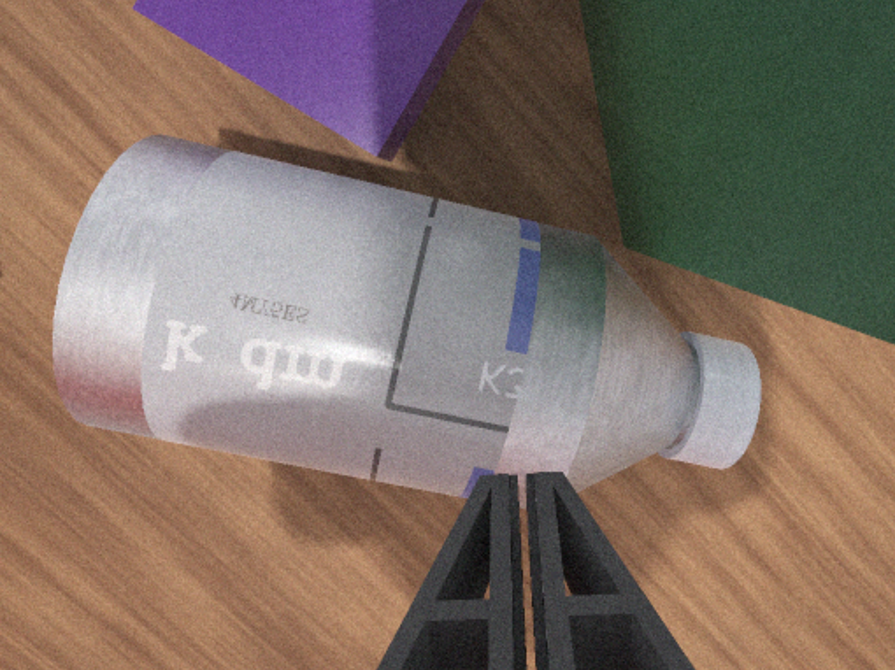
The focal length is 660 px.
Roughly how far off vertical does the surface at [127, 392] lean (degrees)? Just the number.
63

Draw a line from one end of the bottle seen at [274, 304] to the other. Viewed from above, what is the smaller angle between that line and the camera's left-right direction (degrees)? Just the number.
13

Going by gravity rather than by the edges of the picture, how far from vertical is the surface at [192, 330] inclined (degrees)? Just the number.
88

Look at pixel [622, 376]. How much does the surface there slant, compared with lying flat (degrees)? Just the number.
38

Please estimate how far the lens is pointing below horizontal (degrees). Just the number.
77

